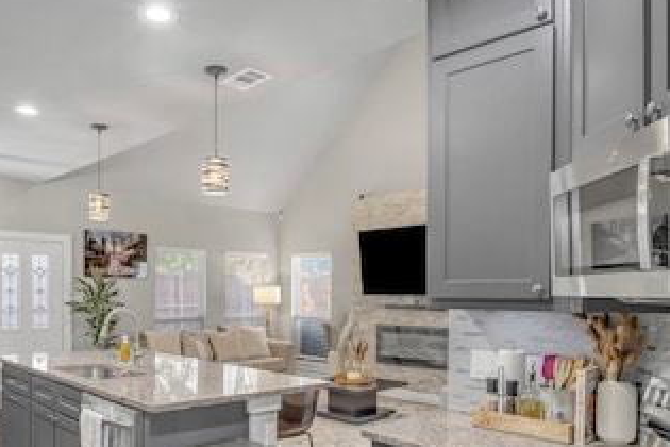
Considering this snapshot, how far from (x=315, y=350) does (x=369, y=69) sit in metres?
4.07

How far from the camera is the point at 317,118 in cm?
808

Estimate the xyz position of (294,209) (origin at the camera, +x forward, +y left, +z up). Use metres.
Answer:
(9.52, 0.68, 0.18)

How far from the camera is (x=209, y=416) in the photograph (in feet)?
9.18

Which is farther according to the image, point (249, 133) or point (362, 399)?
point (249, 133)

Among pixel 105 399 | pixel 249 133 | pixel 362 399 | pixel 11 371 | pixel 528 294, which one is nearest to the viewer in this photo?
pixel 528 294

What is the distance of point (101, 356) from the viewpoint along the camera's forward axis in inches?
163

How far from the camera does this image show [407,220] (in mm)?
7600

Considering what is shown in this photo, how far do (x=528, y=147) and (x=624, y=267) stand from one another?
0.68m

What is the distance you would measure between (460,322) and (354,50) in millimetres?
1599

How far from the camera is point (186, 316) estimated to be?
840cm

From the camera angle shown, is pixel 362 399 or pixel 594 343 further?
pixel 362 399

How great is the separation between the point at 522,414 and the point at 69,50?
2.86 meters

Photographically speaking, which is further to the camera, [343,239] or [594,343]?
[343,239]

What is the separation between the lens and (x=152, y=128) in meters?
4.73

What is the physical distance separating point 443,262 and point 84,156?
4262mm

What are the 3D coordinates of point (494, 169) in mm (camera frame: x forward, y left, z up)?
(2256, -559, 178)

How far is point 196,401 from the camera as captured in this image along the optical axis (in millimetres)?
2636

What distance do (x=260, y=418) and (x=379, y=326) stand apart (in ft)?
16.6

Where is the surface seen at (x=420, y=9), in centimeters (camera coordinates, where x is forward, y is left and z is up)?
(292, -37, 95)

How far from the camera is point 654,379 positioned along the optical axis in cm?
199

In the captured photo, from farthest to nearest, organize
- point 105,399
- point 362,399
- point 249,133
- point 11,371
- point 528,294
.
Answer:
point 249,133
point 362,399
point 11,371
point 105,399
point 528,294

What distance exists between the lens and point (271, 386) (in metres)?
3.05
